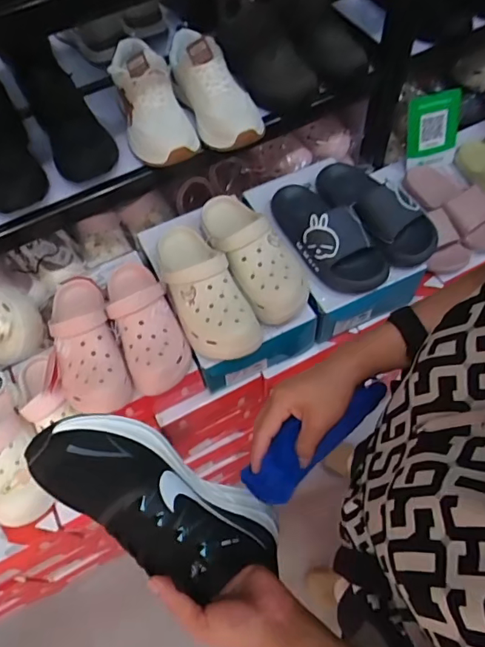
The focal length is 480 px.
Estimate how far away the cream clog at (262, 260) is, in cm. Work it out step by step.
Opposite edges: (217, 196), (296, 317)
Actual size ≈ 23.7 cm
Size in the image = sqrt((296 - 217)^2 + (317 - 196)^2) = 145 px
Depth = focal length * actual size / size in the image = 480 * 23.7 / 145 = 78.5 cm
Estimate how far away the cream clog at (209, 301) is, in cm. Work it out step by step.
Opposite edges: (171, 229), (237, 358)
Actual size ≈ 23.6 cm
Size in the image = sqrt((237 - 171)^2 + (358 - 229)^2) = 145 px
Depth = focal length * actual size / size in the image = 480 * 23.6 / 145 = 78.1 cm
